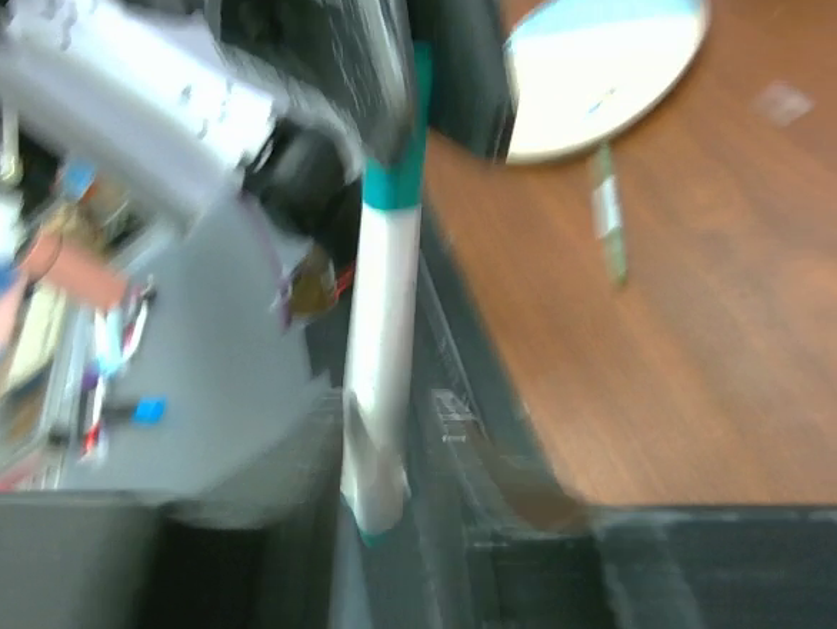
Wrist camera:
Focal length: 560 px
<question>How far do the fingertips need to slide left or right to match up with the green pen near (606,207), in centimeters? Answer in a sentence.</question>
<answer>The left/right gap between the gripper fingers and the green pen near (606,207) measures 16.5 centimeters right.</answer>
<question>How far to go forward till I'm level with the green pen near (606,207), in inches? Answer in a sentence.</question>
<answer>The forward distance from the fingertips along the gripper's pointing direction to the green pen near (606,207) is 10.4 inches.</answer>
